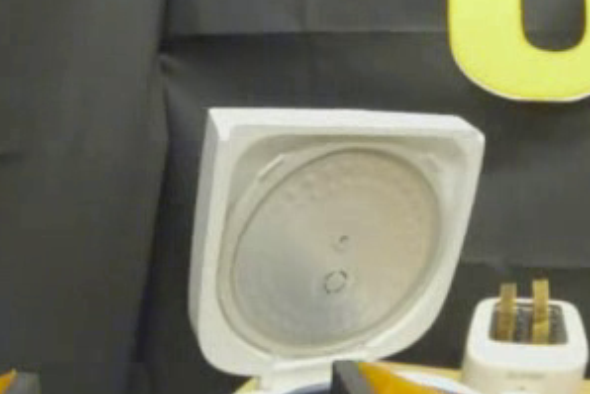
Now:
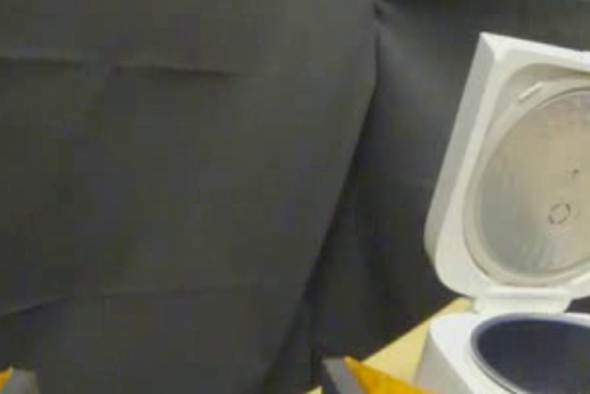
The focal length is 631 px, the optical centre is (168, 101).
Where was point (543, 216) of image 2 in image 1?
[317, 287]
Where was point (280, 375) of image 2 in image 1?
out of view
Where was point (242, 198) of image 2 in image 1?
[41, 276]
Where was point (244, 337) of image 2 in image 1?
out of view
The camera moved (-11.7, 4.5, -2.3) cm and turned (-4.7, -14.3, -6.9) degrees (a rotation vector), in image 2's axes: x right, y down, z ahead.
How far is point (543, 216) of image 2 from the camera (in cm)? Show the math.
Match in image 1: (317, 287)
Lens distortion: too large to triangulate
Depth: about 52.1 cm
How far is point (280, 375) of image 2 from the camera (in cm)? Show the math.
Match in image 1: out of view, so can't triangulate
Depth: about 126.8 cm
